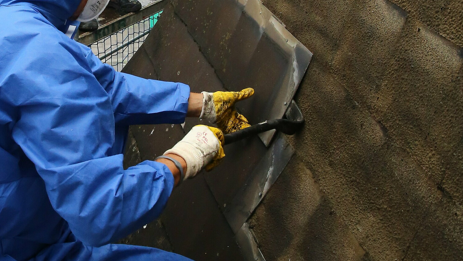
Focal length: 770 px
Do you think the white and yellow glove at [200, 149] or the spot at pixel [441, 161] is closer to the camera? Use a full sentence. For the white and yellow glove at [200, 149] versus the spot at pixel [441, 161], closer to the camera is the spot at pixel [441, 161].
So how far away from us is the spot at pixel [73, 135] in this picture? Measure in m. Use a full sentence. The estimated depth of the spot at pixel [73, 135] from the camera is 1.441 metres.
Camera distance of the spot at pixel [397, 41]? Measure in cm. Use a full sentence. The distance from the camera to the spot at pixel [397, 41] is 147.4 centimetres.
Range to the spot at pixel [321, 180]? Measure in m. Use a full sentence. From where the picture was taken, the spot at pixel [321, 180] is about 1.614 metres away.
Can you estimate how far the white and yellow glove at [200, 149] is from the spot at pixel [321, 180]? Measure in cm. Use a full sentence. distance from the spot at pixel [321, 180] to the white and yellow glove at [200, 149] is roughly 26.7 centimetres
